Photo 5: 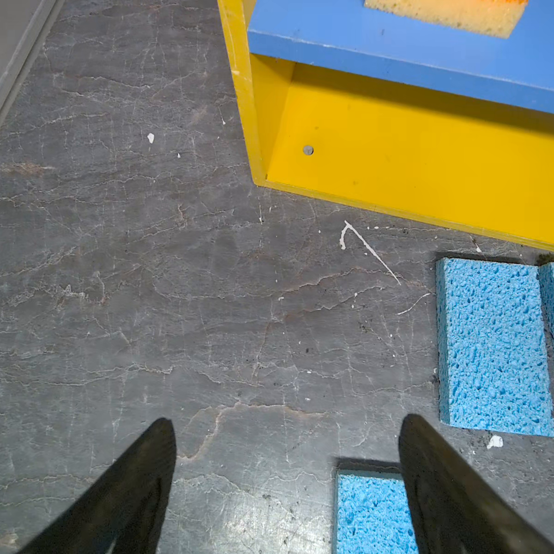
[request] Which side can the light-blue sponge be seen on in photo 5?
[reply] Right
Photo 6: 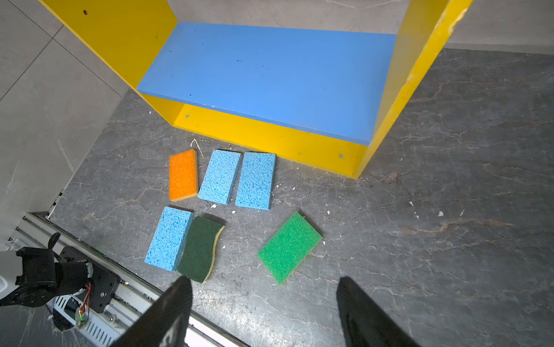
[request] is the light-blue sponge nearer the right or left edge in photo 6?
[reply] Left
